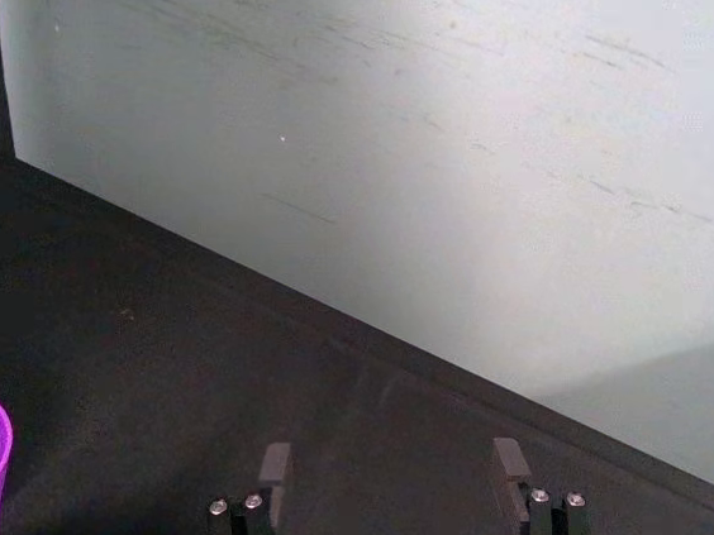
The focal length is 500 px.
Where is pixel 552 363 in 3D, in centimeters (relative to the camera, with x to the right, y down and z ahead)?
(27.7, 13.7, 70.3)

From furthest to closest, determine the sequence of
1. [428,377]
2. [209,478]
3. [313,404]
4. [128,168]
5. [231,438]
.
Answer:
[128,168] > [428,377] > [313,404] > [231,438] > [209,478]

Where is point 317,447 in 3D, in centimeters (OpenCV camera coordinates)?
(-2.4, 10.8, 29.7)

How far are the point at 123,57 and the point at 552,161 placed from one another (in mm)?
636

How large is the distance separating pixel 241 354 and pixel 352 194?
0.405 m

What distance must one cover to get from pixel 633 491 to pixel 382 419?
0.187 m

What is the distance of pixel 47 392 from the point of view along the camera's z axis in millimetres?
276

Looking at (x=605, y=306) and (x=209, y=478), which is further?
(x=605, y=306)

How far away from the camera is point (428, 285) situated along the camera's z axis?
2.362 feet

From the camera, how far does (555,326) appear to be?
683 mm

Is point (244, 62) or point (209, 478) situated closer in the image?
point (209, 478)

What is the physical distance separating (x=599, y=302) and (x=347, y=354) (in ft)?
1.395

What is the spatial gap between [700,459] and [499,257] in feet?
1.314

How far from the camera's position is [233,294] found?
40.3 centimetres

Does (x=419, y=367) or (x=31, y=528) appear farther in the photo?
(x=419, y=367)

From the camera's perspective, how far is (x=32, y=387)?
0.275 m

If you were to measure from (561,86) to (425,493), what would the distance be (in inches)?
19.37

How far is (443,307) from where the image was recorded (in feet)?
2.382

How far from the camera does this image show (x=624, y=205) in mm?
602

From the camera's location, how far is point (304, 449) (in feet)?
0.961

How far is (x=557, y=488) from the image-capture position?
326 mm

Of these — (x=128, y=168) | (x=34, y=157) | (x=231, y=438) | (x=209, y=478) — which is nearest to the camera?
(x=209, y=478)

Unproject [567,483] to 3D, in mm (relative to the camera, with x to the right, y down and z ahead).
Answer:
(142, 146, 331)
